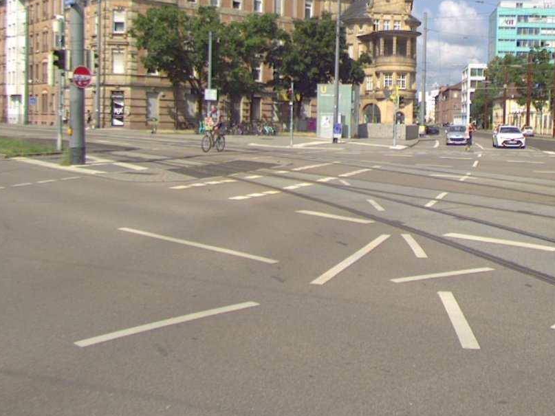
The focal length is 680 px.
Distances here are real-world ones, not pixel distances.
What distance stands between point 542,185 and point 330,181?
5117 millimetres

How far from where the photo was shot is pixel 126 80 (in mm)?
63087

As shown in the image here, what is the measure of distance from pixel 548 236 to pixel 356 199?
447 centimetres

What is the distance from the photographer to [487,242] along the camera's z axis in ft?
28.0

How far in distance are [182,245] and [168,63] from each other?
169 feet

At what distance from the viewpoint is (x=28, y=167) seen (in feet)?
63.0

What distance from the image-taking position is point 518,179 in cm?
1768

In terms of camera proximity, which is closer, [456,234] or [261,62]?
[456,234]

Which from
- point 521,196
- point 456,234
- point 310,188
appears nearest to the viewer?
point 456,234

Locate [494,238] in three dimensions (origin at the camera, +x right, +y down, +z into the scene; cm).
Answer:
(284, 40, 876)

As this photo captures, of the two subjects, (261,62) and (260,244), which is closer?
(260,244)

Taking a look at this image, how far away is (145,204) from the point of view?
11849 millimetres

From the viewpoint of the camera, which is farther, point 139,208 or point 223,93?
point 223,93

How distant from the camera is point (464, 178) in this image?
58.6 feet

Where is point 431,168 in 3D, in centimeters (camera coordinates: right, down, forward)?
(490, -118, 2129)

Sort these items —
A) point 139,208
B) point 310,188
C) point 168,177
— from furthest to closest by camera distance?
1. point 168,177
2. point 310,188
3. point 139,208

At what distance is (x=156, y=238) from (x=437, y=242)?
347 centimetres

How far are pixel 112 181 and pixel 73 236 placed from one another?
21.5 ft

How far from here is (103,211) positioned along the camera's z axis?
436 inches

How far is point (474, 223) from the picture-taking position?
10096 mm

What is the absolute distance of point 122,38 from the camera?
6273 centimetres

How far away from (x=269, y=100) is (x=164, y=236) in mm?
64652

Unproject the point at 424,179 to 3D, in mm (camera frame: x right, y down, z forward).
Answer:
(3854, -705, 17539)
